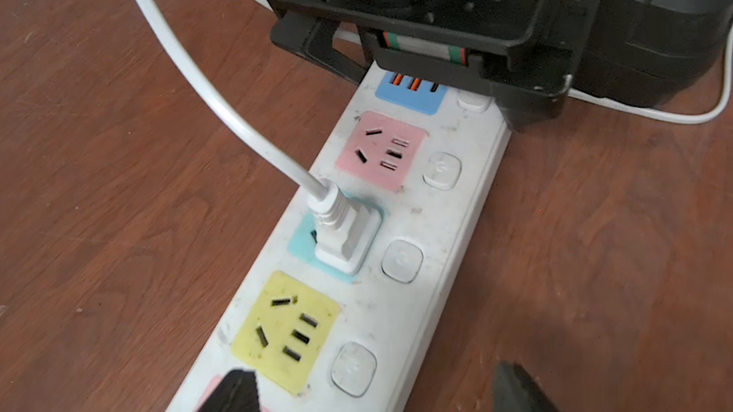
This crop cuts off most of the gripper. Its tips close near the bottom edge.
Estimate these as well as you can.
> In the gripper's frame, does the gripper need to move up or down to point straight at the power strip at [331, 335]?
It's down in the gripper's frame.
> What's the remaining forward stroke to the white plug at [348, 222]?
6.7 cm from the fingertips.
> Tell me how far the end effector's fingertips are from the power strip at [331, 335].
Looks like 6.3 cm.
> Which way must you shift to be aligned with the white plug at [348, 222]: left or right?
Left.
